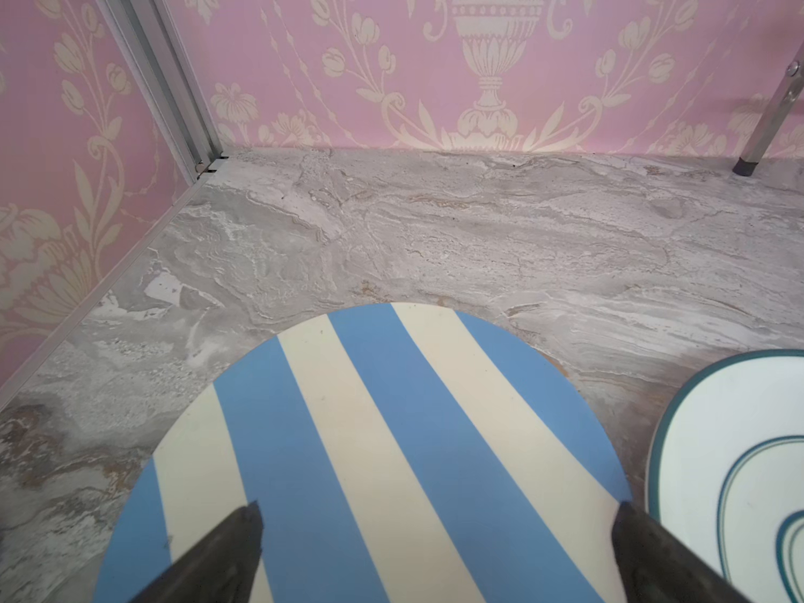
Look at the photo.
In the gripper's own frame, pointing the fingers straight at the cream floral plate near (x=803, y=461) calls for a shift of 16.8 cm right and 4.1 cm down.
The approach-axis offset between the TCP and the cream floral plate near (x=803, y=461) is 5.6 cm.
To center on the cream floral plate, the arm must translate right.
